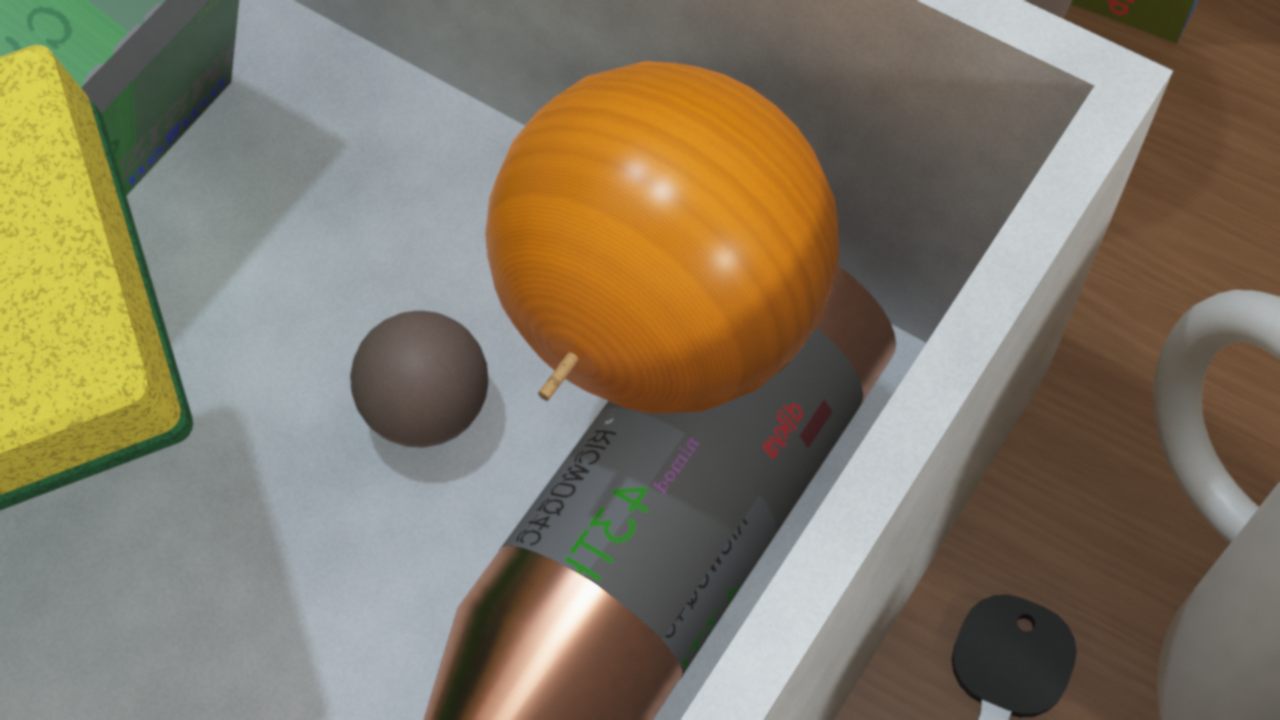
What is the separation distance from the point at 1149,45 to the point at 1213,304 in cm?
15.1

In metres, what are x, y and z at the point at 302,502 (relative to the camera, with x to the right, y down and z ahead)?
(-0.079, 0.033, 0.395)

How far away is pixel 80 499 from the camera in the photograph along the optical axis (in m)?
0.396

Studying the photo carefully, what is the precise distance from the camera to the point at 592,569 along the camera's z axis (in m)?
0.335

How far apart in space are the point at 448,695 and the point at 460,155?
0.158 meters

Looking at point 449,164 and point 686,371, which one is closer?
point 686,371

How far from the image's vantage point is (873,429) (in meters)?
0.271

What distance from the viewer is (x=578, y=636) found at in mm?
330

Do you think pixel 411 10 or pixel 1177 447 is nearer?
pixel 1177 447

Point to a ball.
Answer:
[419,379]

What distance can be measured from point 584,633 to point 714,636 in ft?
0.179

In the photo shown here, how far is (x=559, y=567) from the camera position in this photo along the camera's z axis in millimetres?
337

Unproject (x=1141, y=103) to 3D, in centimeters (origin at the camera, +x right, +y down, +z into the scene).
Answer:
(8.8, -4.5, 29.8)

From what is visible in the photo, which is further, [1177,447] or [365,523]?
[365,523]

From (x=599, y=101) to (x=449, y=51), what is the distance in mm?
133

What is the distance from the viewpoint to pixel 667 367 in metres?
0.310

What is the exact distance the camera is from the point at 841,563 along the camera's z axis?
0.261 meters

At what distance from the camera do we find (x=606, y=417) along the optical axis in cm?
36.0
